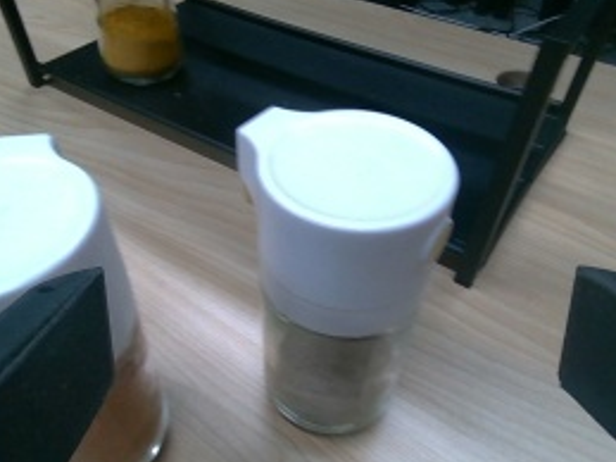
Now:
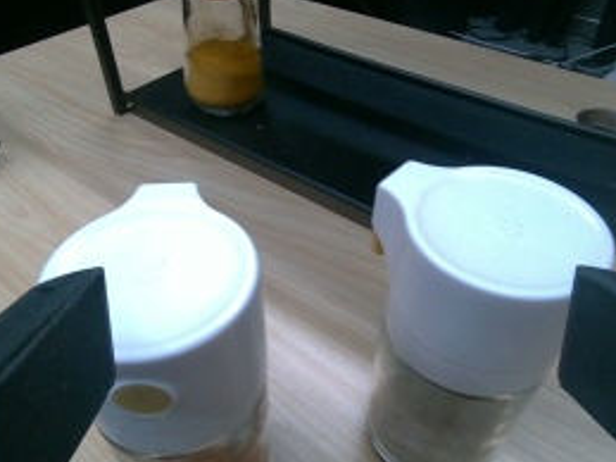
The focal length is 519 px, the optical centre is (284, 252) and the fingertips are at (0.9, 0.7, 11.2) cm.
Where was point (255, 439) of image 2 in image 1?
[132, 391]
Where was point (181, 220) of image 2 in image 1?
[28, 169]
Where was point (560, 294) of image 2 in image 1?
[402, 224]
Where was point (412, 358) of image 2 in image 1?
[284, 306]
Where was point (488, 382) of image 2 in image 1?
[353, 321]
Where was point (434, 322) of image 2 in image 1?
[293, 266]
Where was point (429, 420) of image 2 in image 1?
[313, 368]
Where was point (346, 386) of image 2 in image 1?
[251, 345]
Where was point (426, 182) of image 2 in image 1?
[285, 126]
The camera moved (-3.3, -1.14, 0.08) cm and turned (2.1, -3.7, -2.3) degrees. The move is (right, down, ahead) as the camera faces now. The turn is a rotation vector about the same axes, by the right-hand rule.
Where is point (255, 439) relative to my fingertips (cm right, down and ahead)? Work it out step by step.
Same point in image 1: (132, 391)
Lens distortion: small
Corrected for the turn = (132, 391) rotated by (-2.1, 3.7, 2.3) degrees = (161, 404)
Shift in x = 161 - 255 = -94 px
Pixels from centre = 161 - 284 = -123 px
Depth = (focal length * move right - pixels from centre * move ahead) / shift = (519 * (-3.3) - (-123) * 0.08) / (-94) = (-1712.7 - (-9.84)) / (-94) = -1702.86 / (-94) = 18.1 cm
Right of the camera = (x - centre x) * depth / focal length = (255 - 284) * 18.1 / 519 = -1.0 cm
Down from the camera = (y - centre y) * depth / focal length = (439 - 252) * 18.1 / 519 = 6.5 cm
From the fingertips = (right, down, depth) - fingertips = (-1.0, 6.5, 18.1) - (0.9, 0.7, 11.2) = (-1.9, 5.8, 6.9) cm
Between the fingers? no
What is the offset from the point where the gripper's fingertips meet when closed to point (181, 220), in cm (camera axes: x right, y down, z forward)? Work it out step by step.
Same point in image 1: (28, 169)
Lens distortion: small
Corrected for the turn = (28, 169) rotated by (-2.1, 3.7, 2.3) degrees = (73, 181)
Shift in x = 73 - 181 = -108 px
Pixels from centre = 73 - 284 = -211 px
Depth = (focal length * move right - pixels from centre * move ahead) / shift = (519 * (-3.3) - (-211) * 0.08) / (-108) = (-1712.7 - (-16.88)) / (-108) = -1695.82 / (-108) = 15.7 cm
Right of the camera = (x - centre x) * depth / focal length = (181 - 284) * 15.7 / 519 = -3.1 cm
Down from the camera = (y - centre y) * depth / focal length = (220 - 252) * 15.7 / 519 = -1.0 cm
From the fingertips = (right, down, depth) - fingertips = (-3.1, -1.0, 15.7) - (0.9, 0.7, 11.2) = (-4.0, -1.7, 4.5) cm
Between the fingers? no
